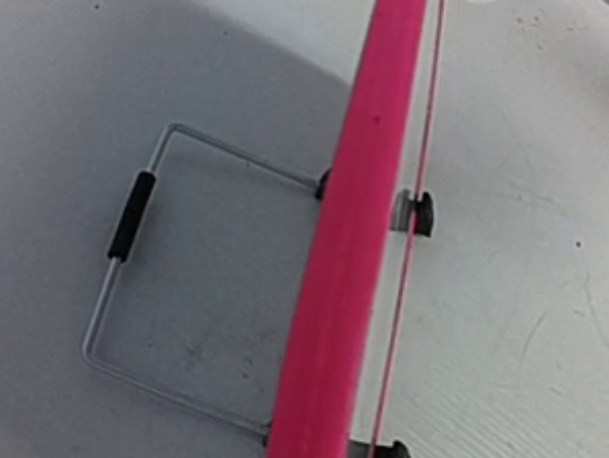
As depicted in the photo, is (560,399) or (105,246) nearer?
(105,246)

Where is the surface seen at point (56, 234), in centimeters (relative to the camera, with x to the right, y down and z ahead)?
(-13.2, 0.2, 35.5)

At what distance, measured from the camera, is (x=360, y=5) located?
53.8 cm

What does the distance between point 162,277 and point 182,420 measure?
7.8 cm

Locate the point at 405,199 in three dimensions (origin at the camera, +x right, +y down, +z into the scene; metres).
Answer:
(0.064, -0.019, 0.441)

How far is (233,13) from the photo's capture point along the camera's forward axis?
19.21 inches

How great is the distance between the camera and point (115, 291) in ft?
1.146

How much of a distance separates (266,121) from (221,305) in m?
0.134

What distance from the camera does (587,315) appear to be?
0.442 metres

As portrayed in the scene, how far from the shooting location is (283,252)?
394 mm

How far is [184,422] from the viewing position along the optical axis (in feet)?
1.067

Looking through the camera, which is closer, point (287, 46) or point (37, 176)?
point (37, 176)

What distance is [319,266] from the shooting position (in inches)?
2.45

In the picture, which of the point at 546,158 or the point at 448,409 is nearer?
the point at 448,409

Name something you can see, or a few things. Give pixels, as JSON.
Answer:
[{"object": "wire stand", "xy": [133, 217]}]

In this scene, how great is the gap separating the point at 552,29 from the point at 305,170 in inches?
13.24

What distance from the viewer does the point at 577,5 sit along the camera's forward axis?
0.660m

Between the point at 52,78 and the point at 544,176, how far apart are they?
0.352m
